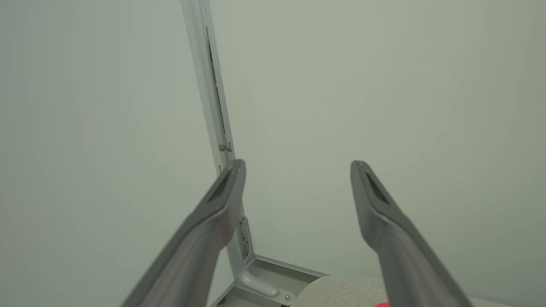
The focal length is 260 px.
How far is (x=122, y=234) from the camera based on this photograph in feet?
1.76

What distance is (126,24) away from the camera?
0.51 metres

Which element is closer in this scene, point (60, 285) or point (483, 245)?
point (60, 285)

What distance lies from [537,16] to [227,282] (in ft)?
3.15

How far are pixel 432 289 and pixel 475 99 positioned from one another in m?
0.57

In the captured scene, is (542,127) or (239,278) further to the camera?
(239,278)

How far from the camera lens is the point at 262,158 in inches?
31.56

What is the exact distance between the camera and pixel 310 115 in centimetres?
67.6

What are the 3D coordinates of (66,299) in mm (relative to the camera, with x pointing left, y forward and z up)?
(361, 458, -255)

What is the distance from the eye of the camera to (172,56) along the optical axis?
60.6cm

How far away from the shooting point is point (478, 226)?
54.0 cm

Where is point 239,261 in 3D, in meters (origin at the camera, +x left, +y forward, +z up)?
(0.104, 0.821, -0.339)

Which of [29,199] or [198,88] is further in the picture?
[198,88]

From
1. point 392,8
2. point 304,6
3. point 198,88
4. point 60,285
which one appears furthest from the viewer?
point 198,88

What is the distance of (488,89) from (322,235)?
0.54m

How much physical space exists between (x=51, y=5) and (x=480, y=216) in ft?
2.92

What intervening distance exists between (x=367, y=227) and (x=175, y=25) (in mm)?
663

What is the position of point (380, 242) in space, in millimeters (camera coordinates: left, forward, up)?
(-33, 77, -27)

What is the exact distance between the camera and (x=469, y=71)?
0.48m

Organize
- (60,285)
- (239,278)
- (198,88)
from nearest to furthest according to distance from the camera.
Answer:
(60,285), (198,88), (239,278)

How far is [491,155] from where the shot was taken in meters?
0.49

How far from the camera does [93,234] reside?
0.49 meters

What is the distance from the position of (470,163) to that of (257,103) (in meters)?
0.54
